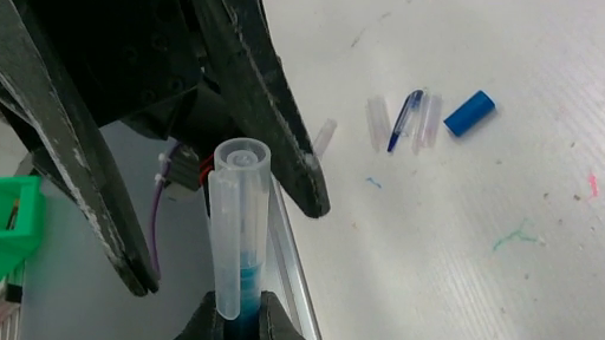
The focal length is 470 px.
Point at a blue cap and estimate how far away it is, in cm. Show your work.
Pixel: (480, 105)
Endpoints: (450, 130), (488, 97)
Apparent size = √((488 − 450)² + (130 − 97)²) = 50 px
Actual size ≈ 3.2 cm
Distance from the camera = focal length × actual size / apparent size = 470 × 3.2 / 50 = 30.1 cm
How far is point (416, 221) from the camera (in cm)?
32.4
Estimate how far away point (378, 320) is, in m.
0.321
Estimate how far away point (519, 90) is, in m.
0.301
